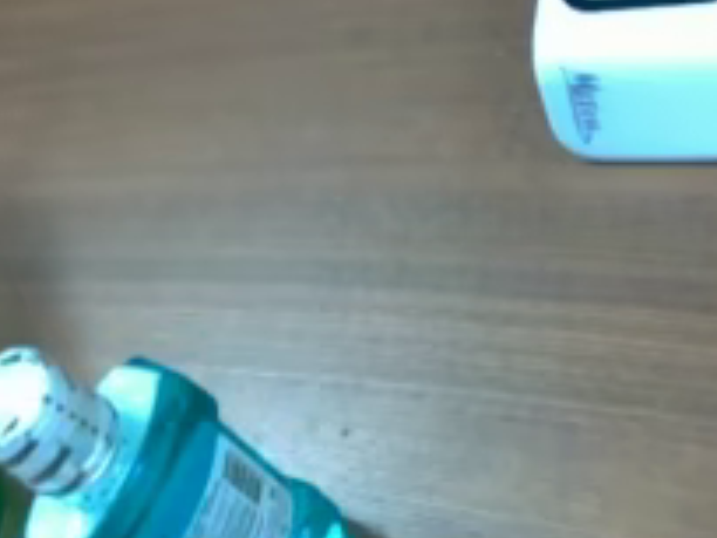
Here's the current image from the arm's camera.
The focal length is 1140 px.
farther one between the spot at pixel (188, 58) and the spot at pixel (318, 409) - the spot at pixel (188, 58)
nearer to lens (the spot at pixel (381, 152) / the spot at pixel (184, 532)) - the spot at pixel (184, 532)
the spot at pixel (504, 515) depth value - 0.410 m
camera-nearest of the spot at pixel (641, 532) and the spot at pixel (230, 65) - the spot at pixel (641, 532)
